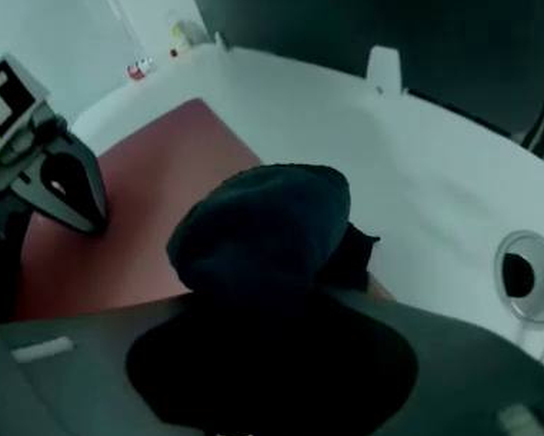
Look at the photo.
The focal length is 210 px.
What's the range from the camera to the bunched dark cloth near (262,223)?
9.2 centimetres, roughly.
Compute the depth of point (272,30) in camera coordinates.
It's 28.6 centimetres away.
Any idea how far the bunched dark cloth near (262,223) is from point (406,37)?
My estimate is 21.3 centimetres.
